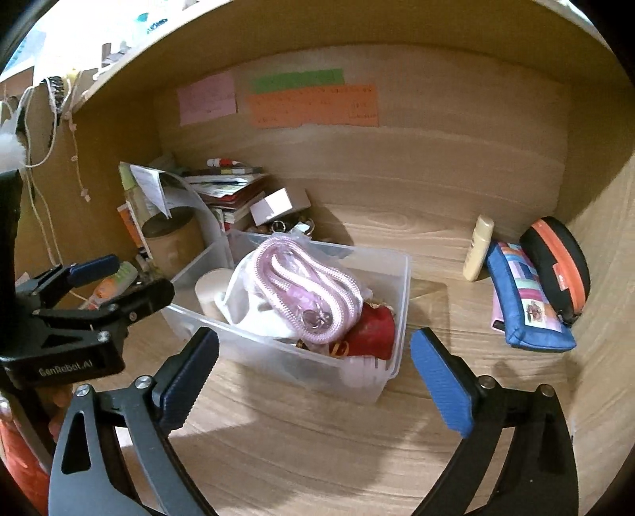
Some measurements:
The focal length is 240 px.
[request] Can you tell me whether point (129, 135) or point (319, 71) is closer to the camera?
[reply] The closer one is point (319, 71).
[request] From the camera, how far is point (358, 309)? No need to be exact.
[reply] Depth: 21 cm.
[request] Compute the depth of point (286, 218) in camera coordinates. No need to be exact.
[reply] Its depth is about 38 cm.
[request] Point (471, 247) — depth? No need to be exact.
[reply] The depth is 31 cm.
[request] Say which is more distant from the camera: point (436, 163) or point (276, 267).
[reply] It's point (436, 163).
